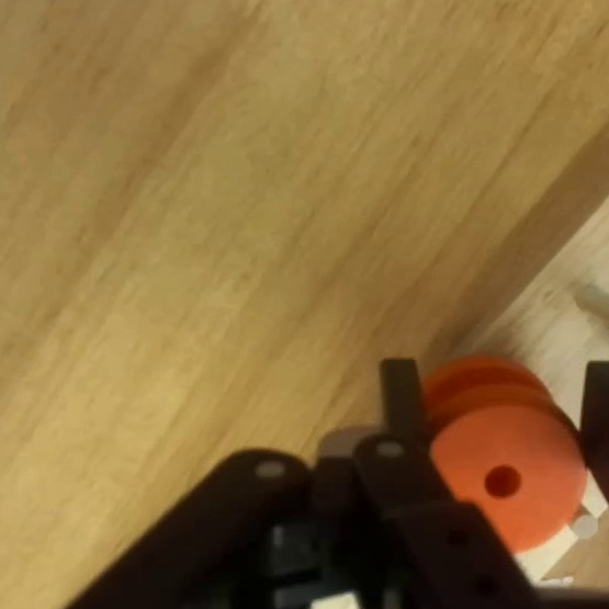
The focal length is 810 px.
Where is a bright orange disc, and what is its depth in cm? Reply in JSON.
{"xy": [506, 454], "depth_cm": 16.3}
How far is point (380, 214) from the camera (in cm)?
19.2
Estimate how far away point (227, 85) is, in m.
0.184
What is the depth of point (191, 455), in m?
0.200
